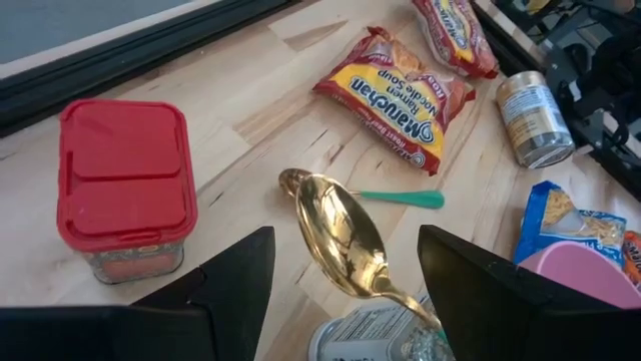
1. Suppose the gold spoon located at column 345, row 246 and the green handle located at column 399, row 199 were aligned directly in front of the lens, one behind the other. Which would hide the other, the gold spoon located at column 345, row 246 or the green handle located at column 399, row 199?
The gold spoon
2. If the camera moved only as far as the gold spoon located at column 345, row 246 is away, would it still fall short of the green handle located at column 399, row 199?
Yes
3. Were the green handle located at column 399, row 199 moved across to the gripper's other side, would it appear right of the gripper in the image?
No
